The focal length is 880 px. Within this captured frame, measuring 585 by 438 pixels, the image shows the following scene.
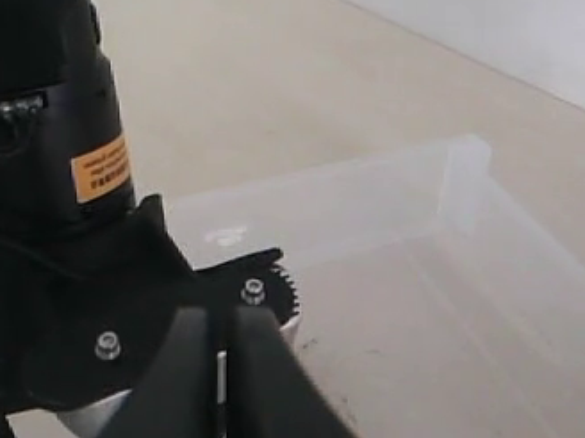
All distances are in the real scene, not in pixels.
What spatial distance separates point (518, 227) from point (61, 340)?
40.6 cm

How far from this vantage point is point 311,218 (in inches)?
22.75

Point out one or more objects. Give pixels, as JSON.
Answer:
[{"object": "clear box", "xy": [534, 332]}]

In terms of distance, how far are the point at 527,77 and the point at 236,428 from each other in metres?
0.744

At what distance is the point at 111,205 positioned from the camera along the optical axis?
12.25 inches

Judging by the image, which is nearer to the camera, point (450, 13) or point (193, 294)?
point (193, 294)

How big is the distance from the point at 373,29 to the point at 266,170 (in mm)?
288

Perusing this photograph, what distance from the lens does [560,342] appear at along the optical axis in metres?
0.546

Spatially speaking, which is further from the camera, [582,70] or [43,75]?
[582,70]

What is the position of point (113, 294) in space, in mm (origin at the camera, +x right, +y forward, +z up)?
(-61, 299, -26)

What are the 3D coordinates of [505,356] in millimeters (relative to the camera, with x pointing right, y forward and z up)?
(122, 532, -79)

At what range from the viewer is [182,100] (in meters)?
0.760

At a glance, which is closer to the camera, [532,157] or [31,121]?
[31,121]

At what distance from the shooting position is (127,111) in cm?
74.2

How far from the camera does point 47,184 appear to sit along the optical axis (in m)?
0.293

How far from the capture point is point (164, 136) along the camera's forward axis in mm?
710

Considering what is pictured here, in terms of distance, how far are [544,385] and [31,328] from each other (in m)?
0.325

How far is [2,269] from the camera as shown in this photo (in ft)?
0.971
